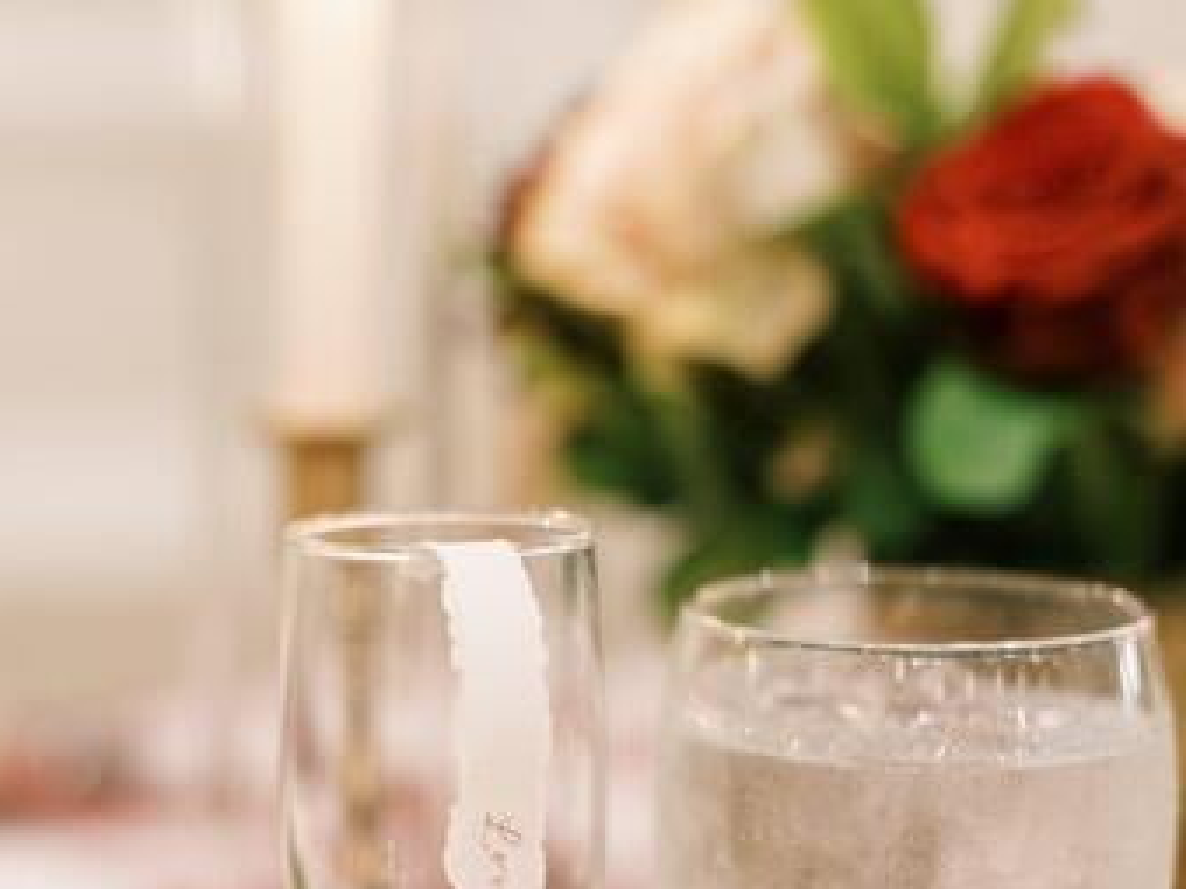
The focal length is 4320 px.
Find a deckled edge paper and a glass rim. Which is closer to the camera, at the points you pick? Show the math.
Deckled edge paper: pixel (502, 887), depth ≈ 64.3 cm
Glass rim: pixel (928, 582), depth ≈ 75.3 cm
Comparison: 64.3 < 75.3
Closer to the camera: deckled edge paper
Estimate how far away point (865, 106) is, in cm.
92.3
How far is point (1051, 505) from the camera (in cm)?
93.4
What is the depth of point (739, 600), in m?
0.738
